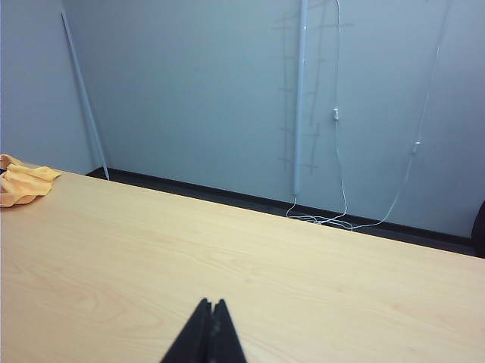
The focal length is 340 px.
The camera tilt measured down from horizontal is 26 degrees.
